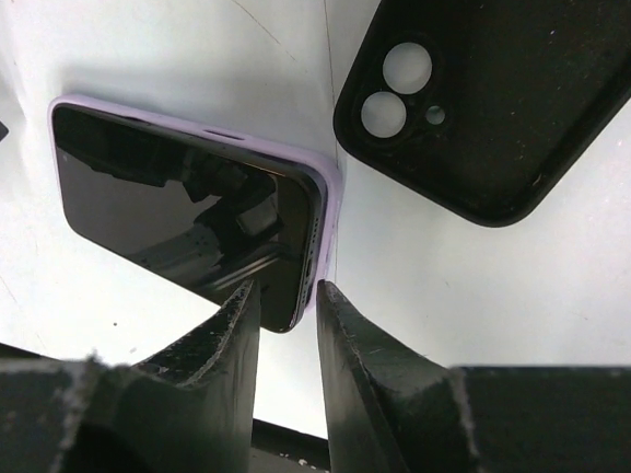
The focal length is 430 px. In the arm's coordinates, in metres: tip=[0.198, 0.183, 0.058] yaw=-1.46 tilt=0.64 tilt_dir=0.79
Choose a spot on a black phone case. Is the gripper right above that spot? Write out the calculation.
Black phone case: at (533, 56)
Spot straight below the gripper: (316, 245)
Offset right in the image ~ 0.066 m
Offset up in the image ~ 0.072 m
Image right, in the arm's axes = (cos(yaw), sin(yaw)) = (cos(-1.46), sin(-1.46)) = (0.111, -0.994)
Image up, in the arm's axes = (-sin(yaw), cos(yaw)) = (0.994, 0.111)
Move = offset right * image right + offset up * image up = 0.066 * (0.111, -0.994) + 0.072 * (0.994, 0.111) = (0.079, -0.058) m
Goal = tip + move = (0.198, 0.183) + (0.079, -0.058) = (0.277, 0.125) m
Length of the move = sqrt(0.079**2 + (-0.058)**2) = 0.098 m
Lined up (within 0.02 m)? 0.098 >= 0.02, so no
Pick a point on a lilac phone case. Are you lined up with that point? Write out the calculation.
Lilac phone case: at (319, 162)
Spot straight below the gripper: (316, 245)
Offset right in the image ~ -0.004 m
Offset up in the image ~ 0.032 m
Image right, in the arm's axes = (cos(yaw), sin(yaw)) = (cos(-1.46), sin(-1.46)) = (0.111, -0.994)
Image up, in the arm's axes = (-sin(yaw), cos(yaw)) = (0.994, 0.111)
Move = offset right * image right + offset up * image up = -0.004 * (0.111, -0.994) + 0.032 * (0.994, 0.111) = (0.031, 0.008) m
Goal = tip + move = (0.198, 0.183) + (0.031, 0.008) = (0.229, 0.191) m
Length of the move = sqrt(0.031**2 + 0.008**2) = 0.032 m
Lined up (within 0.02 m)? 0.032 >= 0.02, so no
